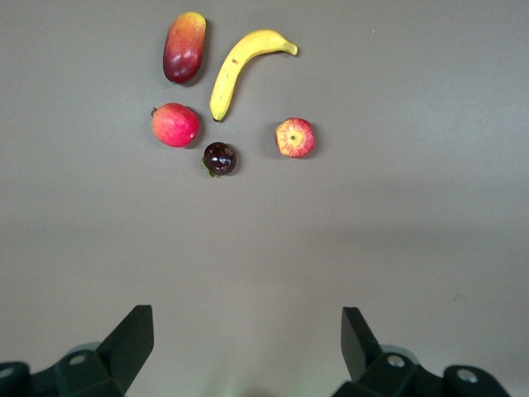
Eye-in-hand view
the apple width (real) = 2.6 inches
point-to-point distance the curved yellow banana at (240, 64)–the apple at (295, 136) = 6.3 inches
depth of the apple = 21.2 inches
